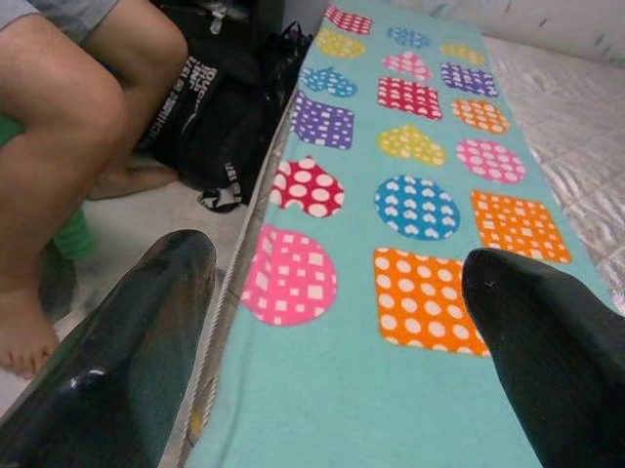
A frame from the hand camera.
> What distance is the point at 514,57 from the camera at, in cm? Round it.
115 cm
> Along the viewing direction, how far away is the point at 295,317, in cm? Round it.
43 cm
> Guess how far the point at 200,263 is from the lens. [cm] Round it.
9 cm
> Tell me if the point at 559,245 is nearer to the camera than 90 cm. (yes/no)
yes
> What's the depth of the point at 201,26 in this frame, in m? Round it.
0.98 m
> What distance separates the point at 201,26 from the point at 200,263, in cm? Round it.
107 cm
